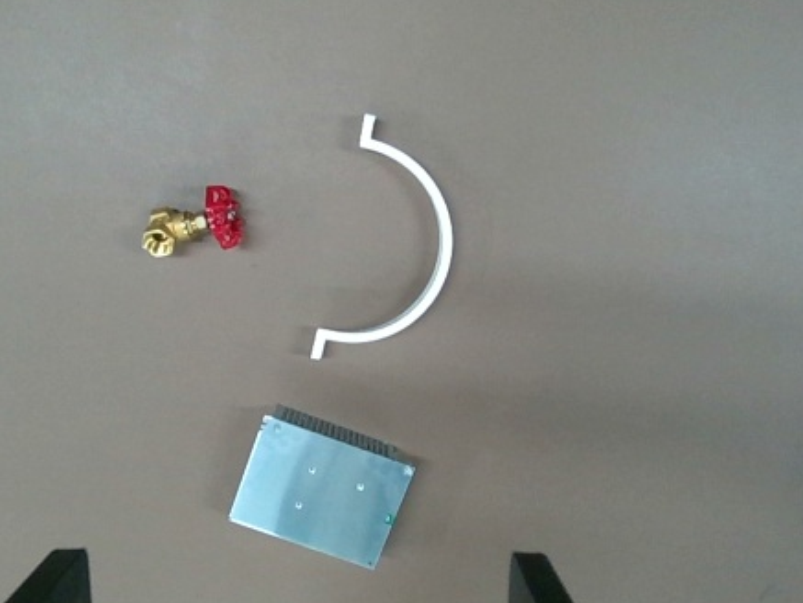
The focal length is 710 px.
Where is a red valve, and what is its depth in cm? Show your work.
Location: (221, 208)
Endpoints: (215, 186), (232, 246)
Apparent size = sqrt((232 - 215)^2 + (246 - 186)^2) = 62 px
Actual size ≈ 4.8 cm
Distance = focal length * actual size / apparent size = 710 * 4.8 / 62 = 55.0 cm
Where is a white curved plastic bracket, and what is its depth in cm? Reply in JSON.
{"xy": [414, 313], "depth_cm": 57.5}
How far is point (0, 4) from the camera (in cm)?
55.9
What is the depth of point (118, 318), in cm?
60.3
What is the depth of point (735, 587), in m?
0.634
